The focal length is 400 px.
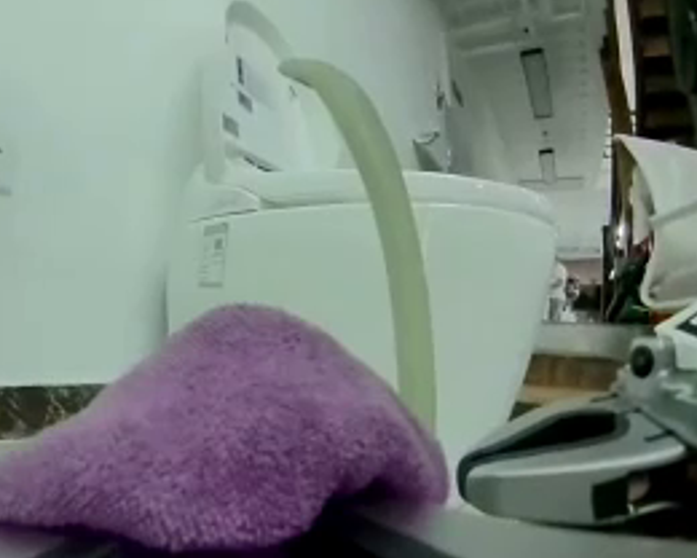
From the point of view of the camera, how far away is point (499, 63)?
11.642 ft

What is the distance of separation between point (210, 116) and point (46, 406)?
609 millimetres

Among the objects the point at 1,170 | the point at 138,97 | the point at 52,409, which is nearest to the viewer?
the point at 1,170

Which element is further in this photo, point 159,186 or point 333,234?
point 159,186

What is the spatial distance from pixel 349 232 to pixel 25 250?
1.618ft

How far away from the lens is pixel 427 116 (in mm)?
2388

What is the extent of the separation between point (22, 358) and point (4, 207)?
0.244 metres

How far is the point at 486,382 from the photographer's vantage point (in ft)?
1.711

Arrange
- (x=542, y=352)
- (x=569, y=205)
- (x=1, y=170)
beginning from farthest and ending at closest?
(x=569, y=205), (x=542, y=352), (x=1, y=170)

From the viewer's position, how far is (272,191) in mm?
564

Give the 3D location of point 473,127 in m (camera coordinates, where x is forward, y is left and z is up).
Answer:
(3.533, -1.122, 1.289)

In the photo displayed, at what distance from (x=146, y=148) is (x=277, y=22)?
27.51 inches

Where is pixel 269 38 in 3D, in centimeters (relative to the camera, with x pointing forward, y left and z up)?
(96.3, 17.5, 63.1)

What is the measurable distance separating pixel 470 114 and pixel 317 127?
291.1cm

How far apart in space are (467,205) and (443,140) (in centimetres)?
170.1

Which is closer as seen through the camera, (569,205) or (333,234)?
(333,234)

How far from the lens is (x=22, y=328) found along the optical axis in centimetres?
48.8

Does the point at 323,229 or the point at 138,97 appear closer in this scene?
the point at 323,229

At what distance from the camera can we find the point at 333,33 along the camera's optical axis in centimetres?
142.2

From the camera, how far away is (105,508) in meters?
0.059

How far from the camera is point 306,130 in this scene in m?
1.026

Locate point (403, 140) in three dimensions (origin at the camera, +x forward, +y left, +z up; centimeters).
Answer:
(199.0, -28.6, 66.7)

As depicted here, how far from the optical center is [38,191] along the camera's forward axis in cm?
50.7
